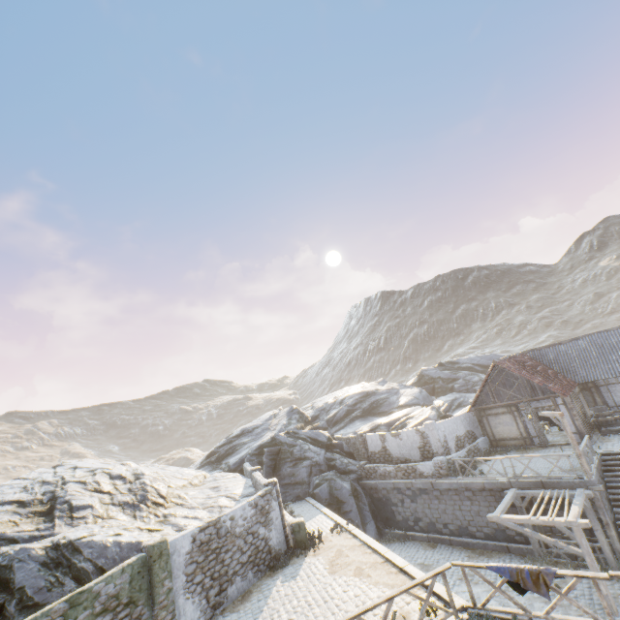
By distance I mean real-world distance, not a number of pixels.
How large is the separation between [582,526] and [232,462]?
2446 cm

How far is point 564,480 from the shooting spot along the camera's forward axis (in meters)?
14.8

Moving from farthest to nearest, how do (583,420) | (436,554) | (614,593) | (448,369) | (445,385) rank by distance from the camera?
(448,369) → (445,385) → (583,420) → (436,554) → (614,593)

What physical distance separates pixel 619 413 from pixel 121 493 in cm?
3267

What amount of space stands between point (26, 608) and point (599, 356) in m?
33.2

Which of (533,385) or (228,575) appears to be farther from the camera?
(533,385)

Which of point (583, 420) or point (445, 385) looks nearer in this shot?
point (583, 420)

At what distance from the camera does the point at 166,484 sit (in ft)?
64.2

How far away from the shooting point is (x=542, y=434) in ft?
66.5

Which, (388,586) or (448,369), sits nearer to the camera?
(388,586)

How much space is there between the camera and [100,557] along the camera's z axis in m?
11.3

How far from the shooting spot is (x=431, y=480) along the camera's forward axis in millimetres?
19391

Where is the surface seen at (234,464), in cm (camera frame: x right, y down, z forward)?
(-657, 1353, 2714)

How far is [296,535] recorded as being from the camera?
1480 centimetres

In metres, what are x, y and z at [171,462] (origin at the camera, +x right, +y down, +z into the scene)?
(-35.46, 39.19, 79.62)

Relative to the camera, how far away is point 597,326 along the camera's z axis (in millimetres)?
63656

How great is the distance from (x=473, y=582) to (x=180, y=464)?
79.0 metres

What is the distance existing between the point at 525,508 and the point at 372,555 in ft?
29.9

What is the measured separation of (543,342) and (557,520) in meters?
65.5

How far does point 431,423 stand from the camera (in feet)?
68.2

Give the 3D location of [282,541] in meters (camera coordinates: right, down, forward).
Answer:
(-1.30, 10.88, 14.59)

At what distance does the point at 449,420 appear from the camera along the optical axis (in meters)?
21.9

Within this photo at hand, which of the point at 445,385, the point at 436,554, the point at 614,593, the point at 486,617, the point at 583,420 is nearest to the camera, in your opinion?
the point at 486,617
